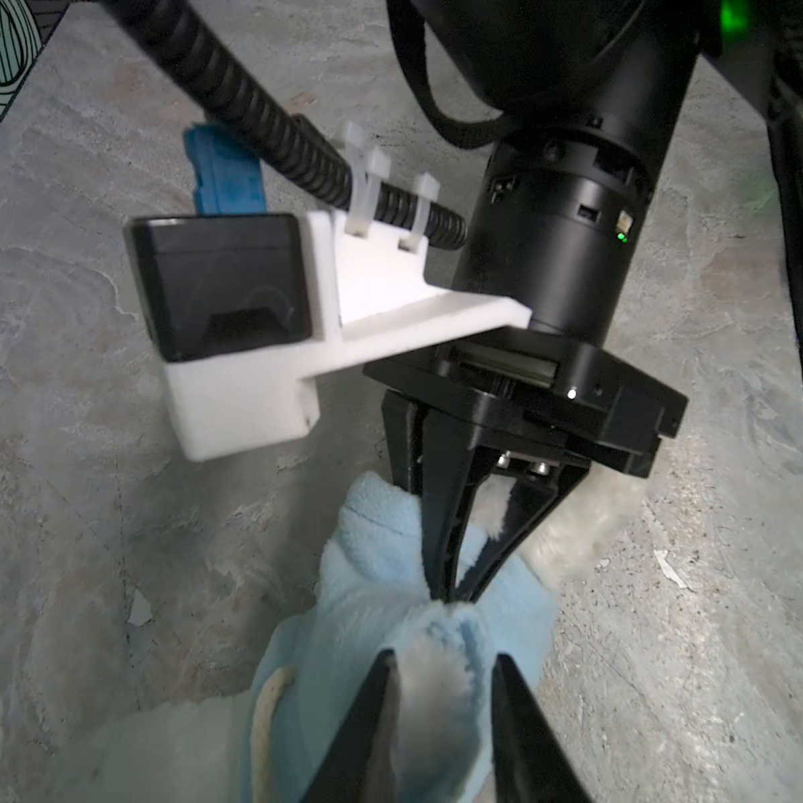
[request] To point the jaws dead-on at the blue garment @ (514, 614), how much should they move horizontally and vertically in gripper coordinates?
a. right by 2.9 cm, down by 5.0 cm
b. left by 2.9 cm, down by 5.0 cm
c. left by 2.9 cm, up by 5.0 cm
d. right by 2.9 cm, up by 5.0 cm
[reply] a.
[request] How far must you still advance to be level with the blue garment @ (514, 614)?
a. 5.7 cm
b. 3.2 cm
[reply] a.
